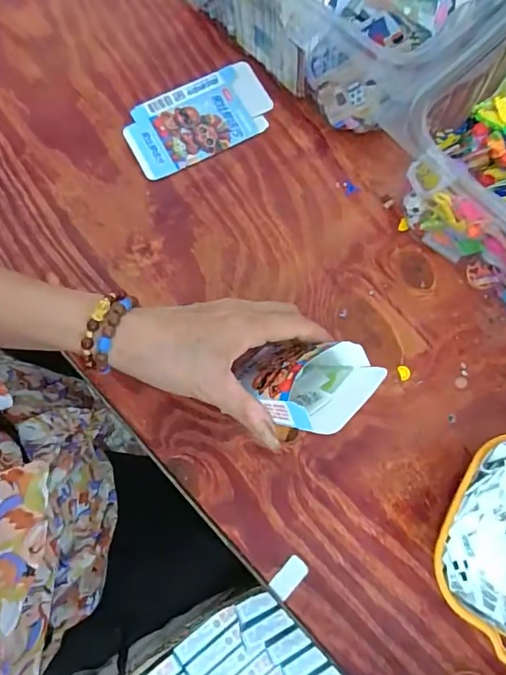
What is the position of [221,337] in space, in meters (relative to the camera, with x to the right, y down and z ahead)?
(-0.021, 0.000, 0.311)

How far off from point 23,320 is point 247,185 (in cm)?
25.4

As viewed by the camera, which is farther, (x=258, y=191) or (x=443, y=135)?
(x=258, y=191)

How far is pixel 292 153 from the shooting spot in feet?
1.548

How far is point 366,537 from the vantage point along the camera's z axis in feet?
1.267

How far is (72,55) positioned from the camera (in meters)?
0.502

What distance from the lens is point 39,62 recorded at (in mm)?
499

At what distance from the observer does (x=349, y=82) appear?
43.6 centimetres

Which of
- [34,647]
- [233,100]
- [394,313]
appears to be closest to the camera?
[34,647]

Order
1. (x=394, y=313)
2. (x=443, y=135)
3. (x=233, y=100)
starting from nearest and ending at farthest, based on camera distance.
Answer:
(x=443, y=135) → (x=394, y=313) → (x=233, y=100)

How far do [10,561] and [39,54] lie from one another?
493 millimetres

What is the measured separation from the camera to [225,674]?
561mm

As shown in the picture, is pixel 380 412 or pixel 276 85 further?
pixel 276 85

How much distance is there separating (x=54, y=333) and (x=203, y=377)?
0.101 m

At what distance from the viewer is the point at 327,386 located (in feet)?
1.076

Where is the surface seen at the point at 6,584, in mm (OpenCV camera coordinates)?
(-121, 122, 235)

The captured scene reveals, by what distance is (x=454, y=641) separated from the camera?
0.368 meters

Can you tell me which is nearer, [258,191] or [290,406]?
[290,406]

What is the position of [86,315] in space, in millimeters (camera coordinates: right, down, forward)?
(-107, -14, 307)

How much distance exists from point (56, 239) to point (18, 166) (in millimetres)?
90

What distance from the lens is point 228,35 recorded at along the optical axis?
49.7 cm

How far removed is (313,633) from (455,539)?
0.130 m
